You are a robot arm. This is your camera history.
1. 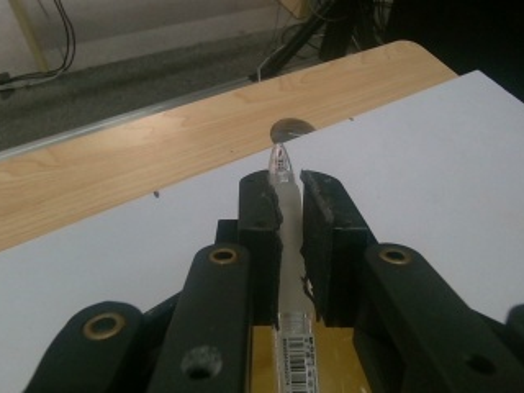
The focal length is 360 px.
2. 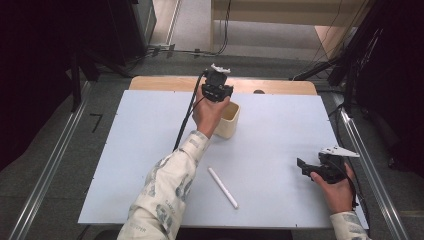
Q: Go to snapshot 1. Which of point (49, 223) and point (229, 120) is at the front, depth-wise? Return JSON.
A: {"result": "point (49, 223)"}
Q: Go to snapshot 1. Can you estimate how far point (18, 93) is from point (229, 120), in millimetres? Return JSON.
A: {"result_mm": 1254}
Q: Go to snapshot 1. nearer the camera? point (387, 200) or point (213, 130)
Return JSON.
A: {"result": "point (387, 200)"}
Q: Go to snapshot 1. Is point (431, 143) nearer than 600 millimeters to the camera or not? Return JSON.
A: {"result": true}
